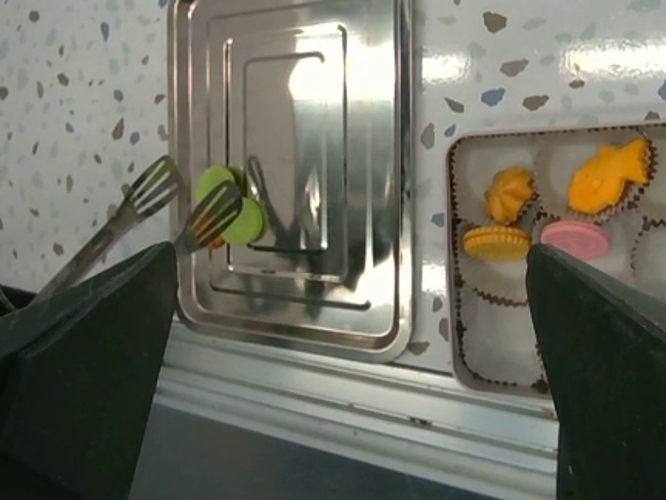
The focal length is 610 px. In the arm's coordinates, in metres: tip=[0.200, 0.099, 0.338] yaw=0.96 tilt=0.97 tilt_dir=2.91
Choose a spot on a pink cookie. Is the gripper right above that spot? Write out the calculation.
Pink cookie: pixel (575, 239)
Where the gripper would land: (561, 211)
Error right in the picture ≈ 0.010 m
Error up in the picture ≈ -0.018 m
Picture right, in the arm's axes = (cos(yaw), sin(yaw)) = (cos(0.96), sin(0.96)) = (0.574, 0.819)
Picture up, in the arm's axes = (-sin(yaw), cos(yaw)) = (-0.819, 0.574)
Move = error right × picture right + error up × picture up = 0.010 × (0.574, 0.819) + (-0.018) × (-0.819, 0.574) = (0.020, -0.002) m
Goal = tip + move = (0.200, 0.099) + (0.020, -0.002) = (0.220, 0.097) m
Length of the move = √(0.020² + (-0.002)²) = 0.02010 m
Lined up (within 0.02 m)? 0.02010 ≥ 0.02, so no
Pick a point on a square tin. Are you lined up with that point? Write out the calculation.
Square tin: pixel (495, 326)
Where the gripper would land: (561, 211)
Error right in the picture ≈ -0.050 m
Error up in the picture ≈ -0.087 m
Picture right, in the arm's axes = (cos(yaw), sin(yaw)) = (cos(0.96), sin(0.96)) = (0.574, 0.819)
Picture up, in the arm's axes = (-sin(yaw), cos(yaw)) = (-0.819, 0.574)
Move = error right × picture right + error up × picture up = -0.050 × (0.574, 0.819) + (-0.087) × (-0.819, 0.574) = (0.043, -0.091) m
Goal = tip + move = (0.200, 0.099) + (0.043, -0.091) = (0.243, 0.008) m
Length of the move = √(0.043² + (-0.091)²) = 0.101 m
Lined up (within 0.02 m)? 0.101 ≥ 0.02, so no
